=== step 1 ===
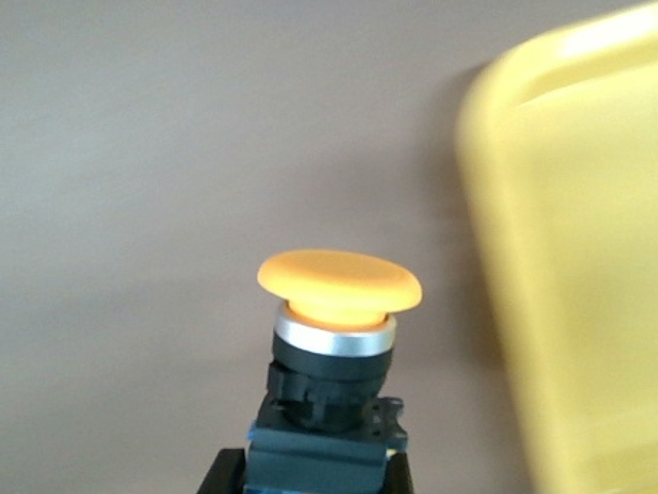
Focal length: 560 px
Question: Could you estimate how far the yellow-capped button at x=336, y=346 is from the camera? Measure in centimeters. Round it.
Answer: 12 cm

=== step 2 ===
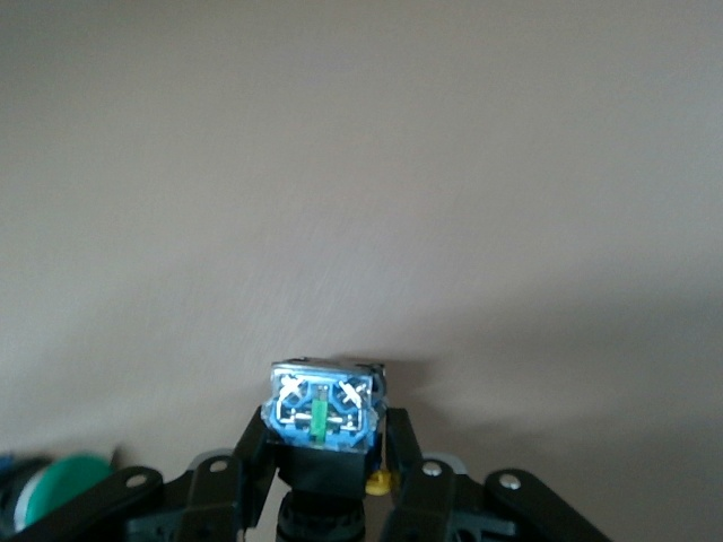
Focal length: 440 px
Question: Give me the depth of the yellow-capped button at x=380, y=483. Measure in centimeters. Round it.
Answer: 13 cm

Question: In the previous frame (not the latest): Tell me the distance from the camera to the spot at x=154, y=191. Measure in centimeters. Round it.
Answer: 26 cm

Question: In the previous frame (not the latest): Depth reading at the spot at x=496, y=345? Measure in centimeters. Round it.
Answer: 28 cm

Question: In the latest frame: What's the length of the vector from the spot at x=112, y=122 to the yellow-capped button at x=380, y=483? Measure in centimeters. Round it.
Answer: 21 cm

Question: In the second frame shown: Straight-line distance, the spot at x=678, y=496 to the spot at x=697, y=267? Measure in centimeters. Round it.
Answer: 8 cm

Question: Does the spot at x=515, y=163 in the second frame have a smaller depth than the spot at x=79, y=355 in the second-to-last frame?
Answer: Yes

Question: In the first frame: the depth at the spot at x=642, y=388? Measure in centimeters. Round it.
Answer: 28 cm

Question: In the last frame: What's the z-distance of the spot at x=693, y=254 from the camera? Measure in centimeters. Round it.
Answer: 16 cm

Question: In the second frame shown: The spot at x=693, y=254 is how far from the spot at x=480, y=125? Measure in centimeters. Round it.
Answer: 9 cm

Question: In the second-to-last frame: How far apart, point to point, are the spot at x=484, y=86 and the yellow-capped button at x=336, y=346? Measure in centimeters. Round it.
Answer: 16 cm

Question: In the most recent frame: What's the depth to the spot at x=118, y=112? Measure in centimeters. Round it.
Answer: 22 cm

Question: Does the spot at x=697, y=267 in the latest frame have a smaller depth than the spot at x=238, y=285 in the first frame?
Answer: Yes

